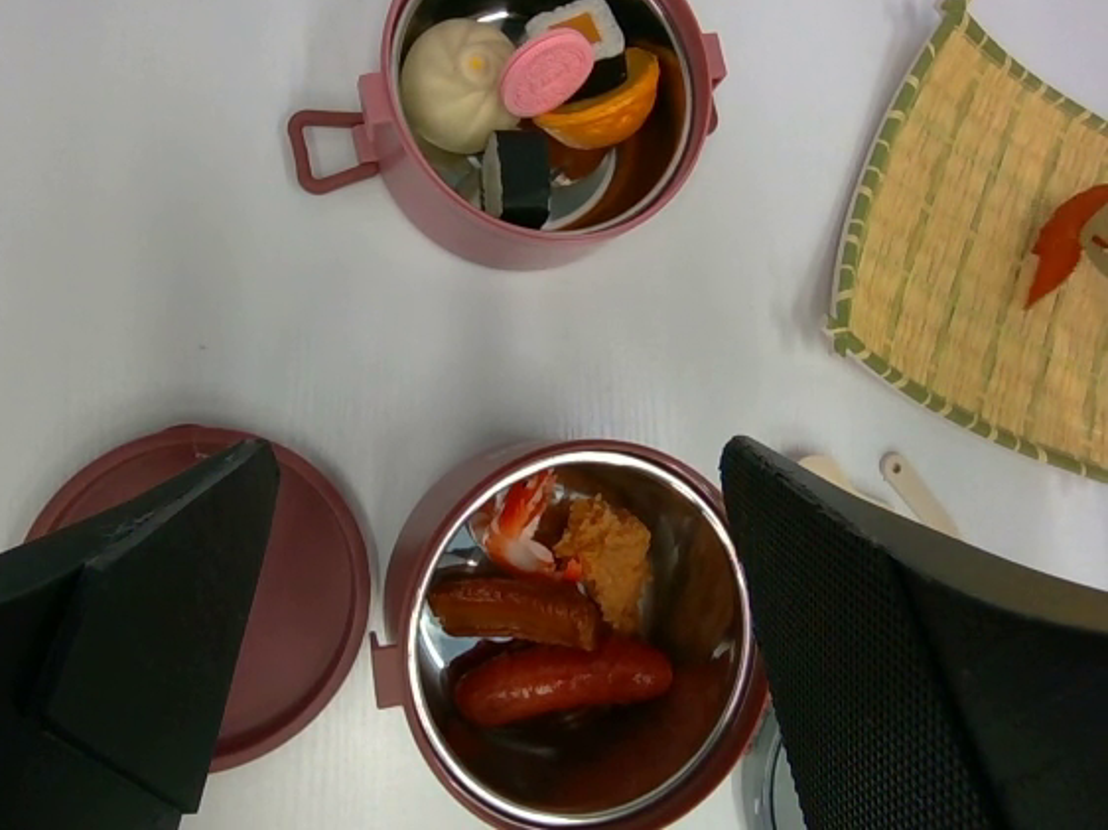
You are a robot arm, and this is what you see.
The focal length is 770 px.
The distance between the lens and the red lid seen at 308,618 is 34.2 centimeters.
To grasp the pink disc, the gripper must open about 4.3 centimeters.
The camera sees the pink disc at a depth of 33.0 centimeters.
